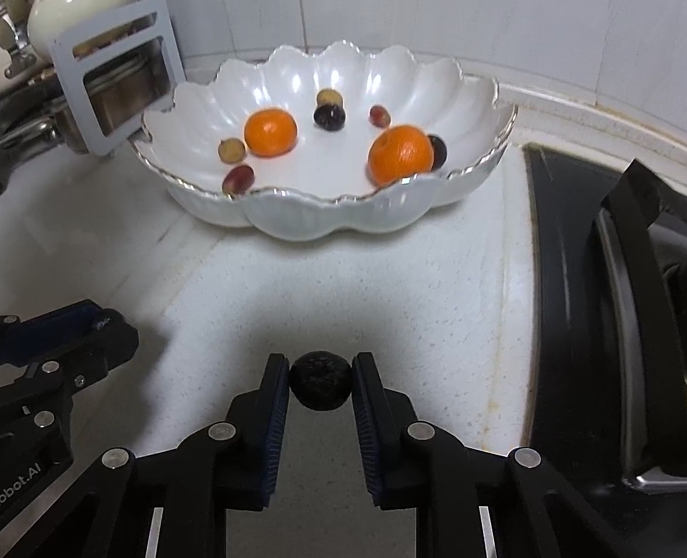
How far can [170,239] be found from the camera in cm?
24.1

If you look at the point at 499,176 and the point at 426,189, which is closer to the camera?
the point at 426,189

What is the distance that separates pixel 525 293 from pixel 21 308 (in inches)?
14.43

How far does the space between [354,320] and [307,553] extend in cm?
11.9

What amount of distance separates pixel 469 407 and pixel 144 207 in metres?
0.285

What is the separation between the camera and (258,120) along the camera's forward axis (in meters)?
0.266

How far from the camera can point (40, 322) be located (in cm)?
11.3

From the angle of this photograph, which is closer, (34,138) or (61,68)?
(61,68)

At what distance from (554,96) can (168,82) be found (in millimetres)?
484

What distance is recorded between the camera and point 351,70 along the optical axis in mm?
329

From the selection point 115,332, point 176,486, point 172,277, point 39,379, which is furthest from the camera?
point 172,277

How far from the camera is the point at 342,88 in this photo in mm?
333

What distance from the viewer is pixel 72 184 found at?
1.044 feet

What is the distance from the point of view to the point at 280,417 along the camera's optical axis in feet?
0.313

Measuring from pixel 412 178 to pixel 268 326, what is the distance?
0.350 ft

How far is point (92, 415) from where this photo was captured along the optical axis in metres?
0.151

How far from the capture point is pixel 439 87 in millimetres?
295

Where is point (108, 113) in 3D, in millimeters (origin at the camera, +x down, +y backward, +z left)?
(-200, -331, 281)

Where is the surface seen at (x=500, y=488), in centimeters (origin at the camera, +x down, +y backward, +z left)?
(4.7, -6.6, -3.6)

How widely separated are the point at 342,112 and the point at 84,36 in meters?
0.297

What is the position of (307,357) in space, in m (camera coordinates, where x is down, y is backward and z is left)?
(0.027, -0.120, 0.012)

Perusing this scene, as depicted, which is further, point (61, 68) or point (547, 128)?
point (547, 128)

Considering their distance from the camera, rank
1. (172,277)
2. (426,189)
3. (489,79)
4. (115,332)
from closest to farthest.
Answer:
(115,332), (426,189), (172,277), (489,79)
